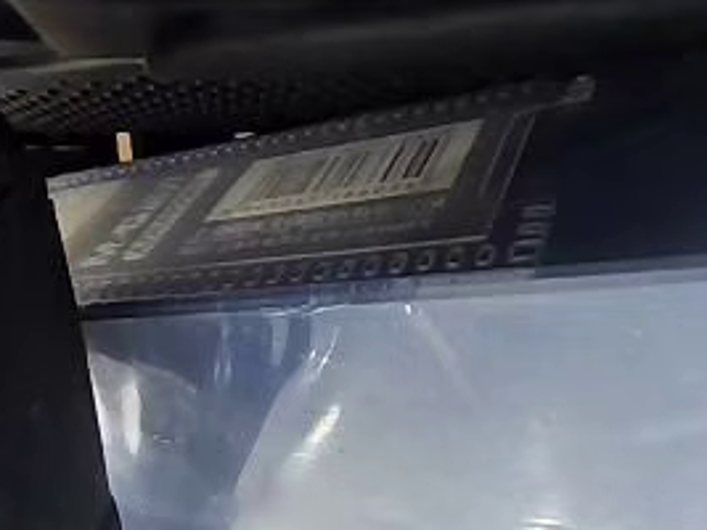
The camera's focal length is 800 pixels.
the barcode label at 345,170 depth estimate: 9.9 cm
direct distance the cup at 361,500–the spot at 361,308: cup not found
